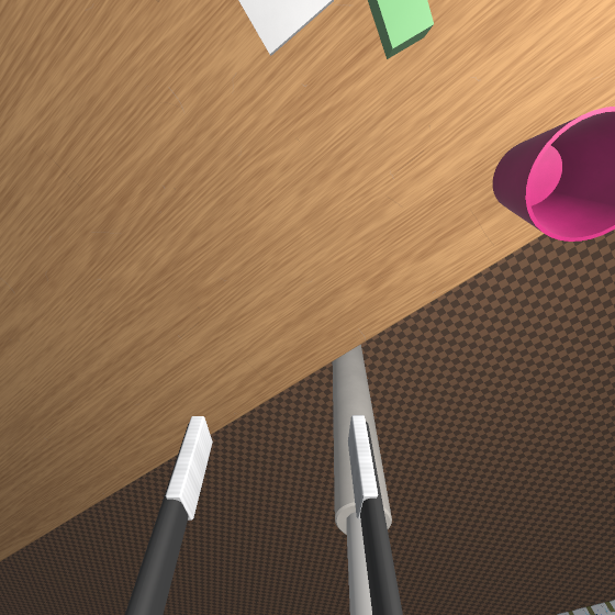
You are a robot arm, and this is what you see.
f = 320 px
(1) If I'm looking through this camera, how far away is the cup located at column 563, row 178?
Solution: 30.1 cm
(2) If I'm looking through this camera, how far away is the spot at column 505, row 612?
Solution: 172.2 cm
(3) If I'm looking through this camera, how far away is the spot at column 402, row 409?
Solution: 121.1 cm
